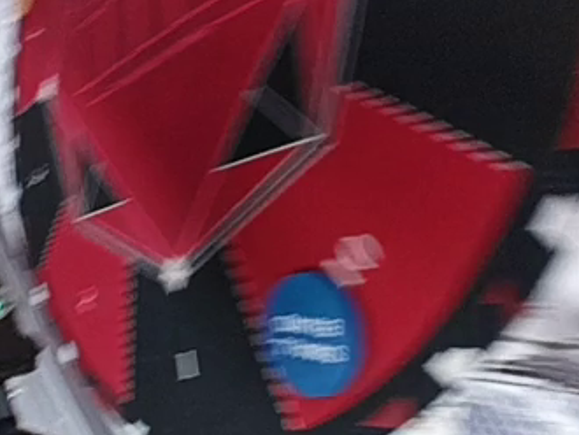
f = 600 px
Input: Which of these two is further from the camera: the spot at pixel 378,351, the spot at pixel 507,327?
Output: spot at pixel 378,351
Input: What distance separates the spot at pixel 67,195 from the spot at pixel 378,351? (in mm) Digits only.
Output: 262
Input: Does the spot at pixel 243,83 lie farther from the camera than the spot at pixel 139,13? (Y/N)
Output: N
Input: Determine whether the spot at pixel 299,404 is positioned farther from the camera than the spot at pixel 146,86. (Y/N)
Output: N
